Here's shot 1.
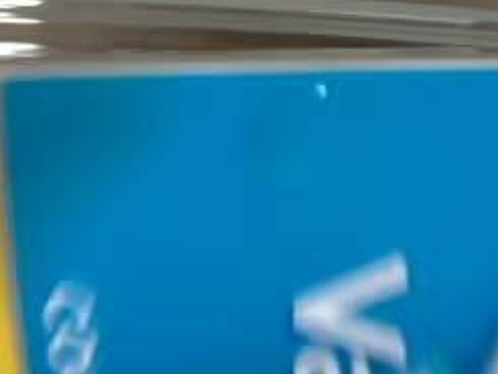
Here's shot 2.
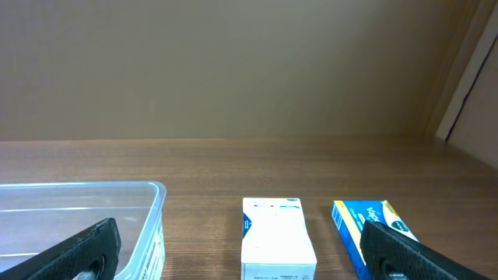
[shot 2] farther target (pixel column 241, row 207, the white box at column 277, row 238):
Pixel column 241, row 207.
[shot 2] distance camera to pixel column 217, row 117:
24.3 inches.
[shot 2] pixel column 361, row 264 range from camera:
11.2 inches.
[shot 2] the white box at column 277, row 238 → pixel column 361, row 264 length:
3.9 inches.
